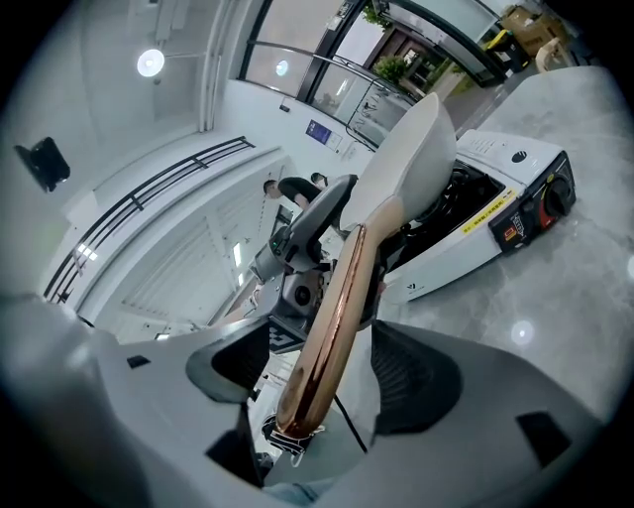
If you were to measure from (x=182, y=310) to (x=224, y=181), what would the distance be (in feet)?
9.482

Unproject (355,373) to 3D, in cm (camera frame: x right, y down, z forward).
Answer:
(7.1, 23.3, 23.3)

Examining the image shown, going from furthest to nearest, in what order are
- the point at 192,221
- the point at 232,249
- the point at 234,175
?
1. the point at 232,249
2. the point at 234,175
3. the point at 192,221

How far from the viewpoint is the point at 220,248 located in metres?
2.643

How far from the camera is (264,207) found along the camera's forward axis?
367.0 centimetres

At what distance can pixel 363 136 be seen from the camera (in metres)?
1.903

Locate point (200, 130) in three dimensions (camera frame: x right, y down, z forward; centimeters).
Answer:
(-253.0, -259.6, 219.4)

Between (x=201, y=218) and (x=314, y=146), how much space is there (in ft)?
6.919

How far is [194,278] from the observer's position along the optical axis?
2.446 m

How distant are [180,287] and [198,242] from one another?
3.187 ft

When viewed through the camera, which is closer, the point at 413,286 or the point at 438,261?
the point at 438,261

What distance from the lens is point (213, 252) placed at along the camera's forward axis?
8.765 feet

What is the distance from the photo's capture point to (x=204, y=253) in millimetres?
2387

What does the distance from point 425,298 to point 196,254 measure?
300.7 centimetres

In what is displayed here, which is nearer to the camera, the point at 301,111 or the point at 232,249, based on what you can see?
the point at 301,111

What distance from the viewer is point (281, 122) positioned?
6.768 feet

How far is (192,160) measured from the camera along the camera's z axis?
1.791 m

